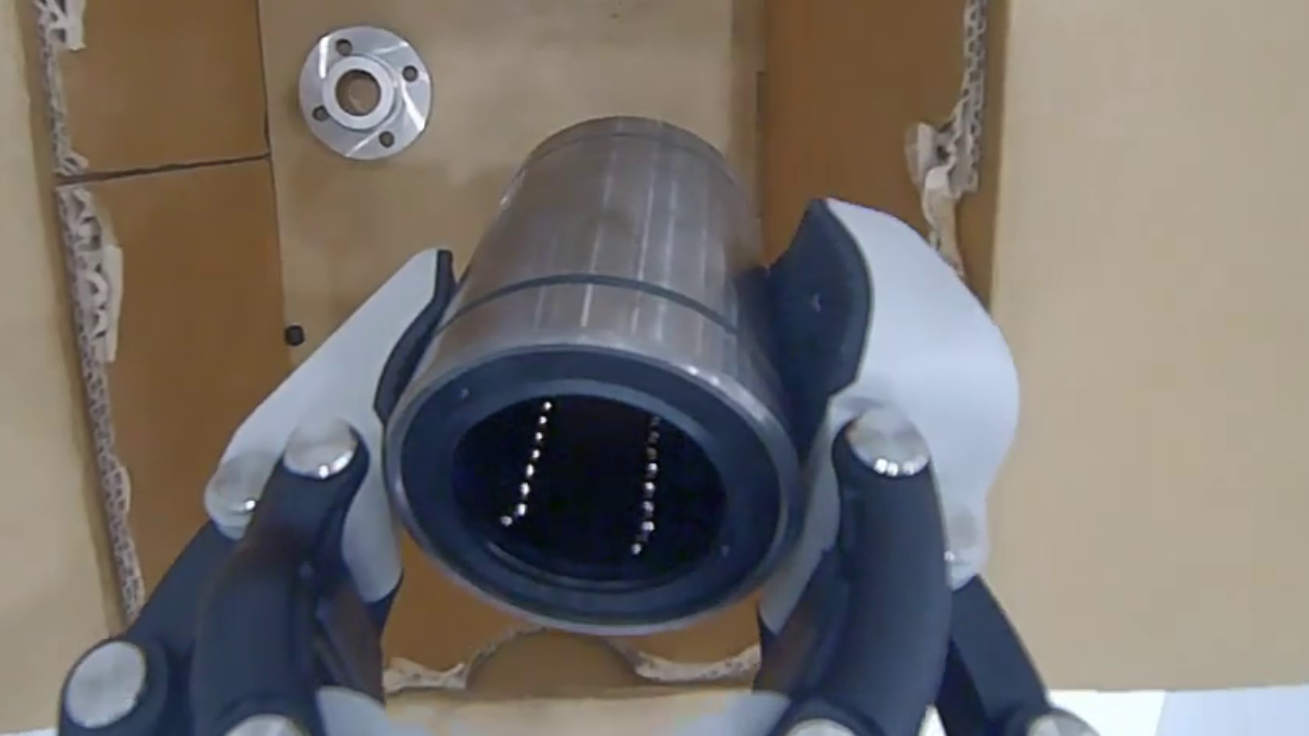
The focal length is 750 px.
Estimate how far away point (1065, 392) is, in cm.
18.8
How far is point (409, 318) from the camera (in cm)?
11.4
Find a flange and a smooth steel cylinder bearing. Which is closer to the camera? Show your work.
Flange: at (367, 83), depth ≈ 32.2 cm
Smooth steel cylinder bearing: at (589, 445), depth ≈ 11.2 cm
Compare the depths: 11.2 < 32.2
Closer: smooth steel cylinder bearing
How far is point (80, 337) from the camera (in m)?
0.19
